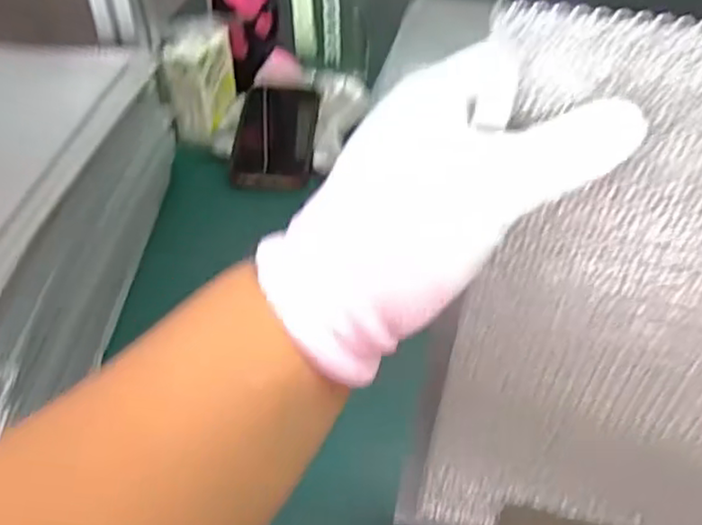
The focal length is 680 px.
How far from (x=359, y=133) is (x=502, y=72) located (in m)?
0.053

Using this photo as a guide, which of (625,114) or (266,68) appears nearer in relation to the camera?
(625,114)

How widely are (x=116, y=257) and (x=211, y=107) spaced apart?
0.211m

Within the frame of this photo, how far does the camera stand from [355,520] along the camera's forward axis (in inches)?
17.18

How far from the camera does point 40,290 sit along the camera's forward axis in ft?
1.511

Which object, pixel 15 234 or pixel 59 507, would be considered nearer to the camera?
pixel 59 507

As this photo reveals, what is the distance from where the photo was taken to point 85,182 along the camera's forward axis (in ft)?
1.691

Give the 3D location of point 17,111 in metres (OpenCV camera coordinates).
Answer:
(-0.359, -0.162, 0.737)

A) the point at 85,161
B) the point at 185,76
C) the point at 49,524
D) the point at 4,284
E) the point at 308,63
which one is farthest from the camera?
the point at 308,63

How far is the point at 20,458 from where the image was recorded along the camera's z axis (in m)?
0.204

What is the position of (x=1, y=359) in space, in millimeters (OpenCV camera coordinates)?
(-212, 59, 415)

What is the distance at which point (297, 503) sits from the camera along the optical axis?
0.430 meters

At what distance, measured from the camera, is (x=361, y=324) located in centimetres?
22.1

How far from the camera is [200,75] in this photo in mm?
686

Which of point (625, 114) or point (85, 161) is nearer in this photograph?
point (625, 114)

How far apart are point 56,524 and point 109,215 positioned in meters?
0.389

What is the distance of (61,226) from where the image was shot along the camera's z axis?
0.484 meters

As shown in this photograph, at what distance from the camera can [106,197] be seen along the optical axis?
1.815 feet

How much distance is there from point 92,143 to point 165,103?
0.208 meters

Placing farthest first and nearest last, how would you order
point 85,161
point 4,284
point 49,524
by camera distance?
1. point 85,161
2. point 4,284
3. point 49,524

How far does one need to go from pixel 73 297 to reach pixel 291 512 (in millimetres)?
228

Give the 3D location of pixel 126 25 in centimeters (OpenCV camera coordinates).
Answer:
(-20.9, -22.1, 63.8)

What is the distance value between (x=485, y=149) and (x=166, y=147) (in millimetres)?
511
